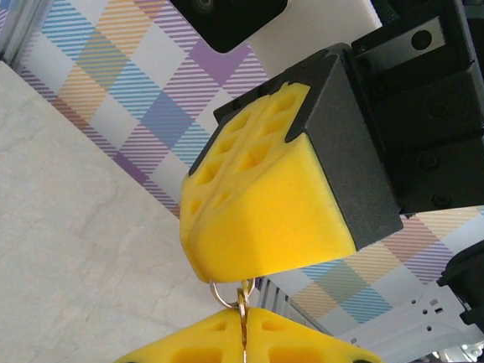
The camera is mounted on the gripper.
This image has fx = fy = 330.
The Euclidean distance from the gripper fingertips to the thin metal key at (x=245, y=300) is 1.1 cm.
